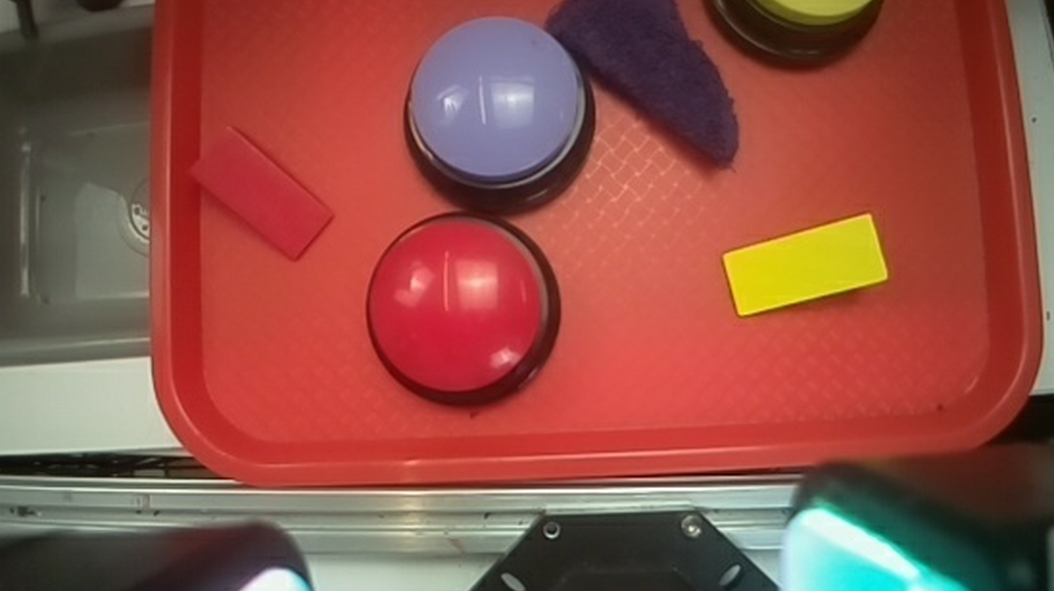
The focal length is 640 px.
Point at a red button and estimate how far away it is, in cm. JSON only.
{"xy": [461, 302], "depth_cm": 26.0}
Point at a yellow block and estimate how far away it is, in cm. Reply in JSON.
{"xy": [805, 263], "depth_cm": 28.6}
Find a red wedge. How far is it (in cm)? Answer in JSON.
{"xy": [262, 190], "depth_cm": 28.4}
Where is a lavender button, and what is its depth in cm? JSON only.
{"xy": [496, 98], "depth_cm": 25.9}
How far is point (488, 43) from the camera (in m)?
0.26
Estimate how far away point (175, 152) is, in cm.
28.1
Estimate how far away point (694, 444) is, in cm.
28.3
